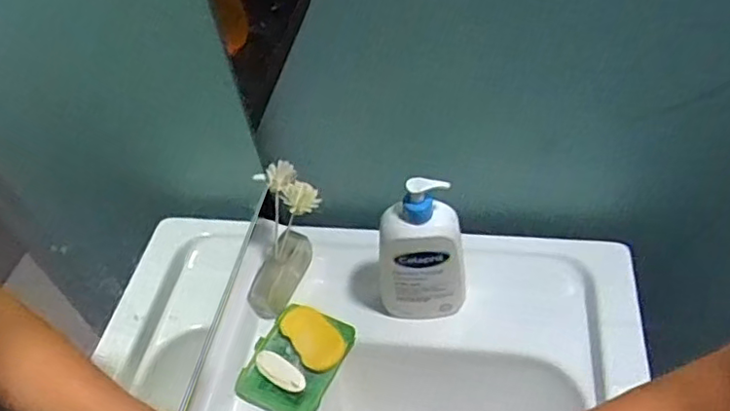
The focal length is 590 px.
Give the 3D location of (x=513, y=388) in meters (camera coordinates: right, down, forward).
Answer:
(0.178, 0.219, 0.709)

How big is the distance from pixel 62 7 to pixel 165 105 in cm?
15.4

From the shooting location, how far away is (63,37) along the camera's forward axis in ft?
2.324

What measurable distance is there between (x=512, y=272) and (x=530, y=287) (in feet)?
0.096

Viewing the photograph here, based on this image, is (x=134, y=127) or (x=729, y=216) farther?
(x=134, y=127)

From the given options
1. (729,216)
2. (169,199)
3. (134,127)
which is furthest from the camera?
(169,199)

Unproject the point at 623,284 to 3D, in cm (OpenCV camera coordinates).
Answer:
(30.8, 9.5, 70.4)

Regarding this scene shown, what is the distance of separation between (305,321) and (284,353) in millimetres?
46

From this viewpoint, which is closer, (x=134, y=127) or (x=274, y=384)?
(x=274, y=384)

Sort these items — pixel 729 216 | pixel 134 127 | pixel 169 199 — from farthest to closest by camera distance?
pixel 169 199
pixel 134 127
pixel 729 216

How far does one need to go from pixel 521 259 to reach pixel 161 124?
496 millimetres

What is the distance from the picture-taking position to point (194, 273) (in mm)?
820

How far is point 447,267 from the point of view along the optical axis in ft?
2.100

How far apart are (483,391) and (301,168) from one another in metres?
0.356

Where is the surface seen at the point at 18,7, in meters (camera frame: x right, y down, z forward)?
(-0.393, -0.224, 0.669)

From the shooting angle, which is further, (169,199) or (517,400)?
(169,199)

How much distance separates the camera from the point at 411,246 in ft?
2.028

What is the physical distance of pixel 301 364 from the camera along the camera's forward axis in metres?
0.697

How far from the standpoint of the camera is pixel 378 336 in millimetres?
719

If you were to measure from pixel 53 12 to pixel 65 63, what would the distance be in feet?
0.272

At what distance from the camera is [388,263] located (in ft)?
2.106

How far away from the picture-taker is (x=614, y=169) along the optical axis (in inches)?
26.52

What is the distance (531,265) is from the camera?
736 millimetres
